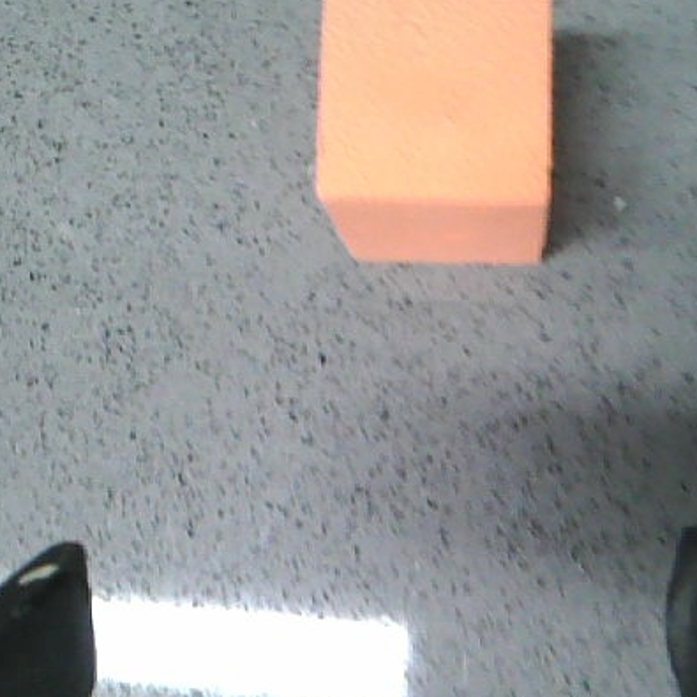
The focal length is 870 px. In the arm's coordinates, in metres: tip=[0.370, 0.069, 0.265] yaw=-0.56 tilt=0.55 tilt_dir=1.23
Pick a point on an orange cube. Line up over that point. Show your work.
Orange cube: pixel (438, 67)
Spot straight below the gripper: (464, 554)
Error right in the image ≈ 0.001 m
Error up in the image ≈ 0.127 m
Image right, in the arm's axes = (cos(yaw), sin(yaw)) = (cos(-0.56), sin(-0.56)) = (0.847, -0.531)
Image up, in the arm's axes = (-sin(yaw), cos(yaw)) = (0.531, 0.847)
Move = error right · image right + error up · image up = 0.001 · (0.847, -0.531) + 0.127 · (0.531, 0.847) = (0.068, 0.107) m
Target = tip + move = (0.370, 0.069) + (0.068, 0.107) = (0.438, 0.176) m
Distance to move = √(0.068² + 0.107²) = 0.127 m
Lined up to begin with (within 0.02 m)? 0.127 ≥ 0.02, so no
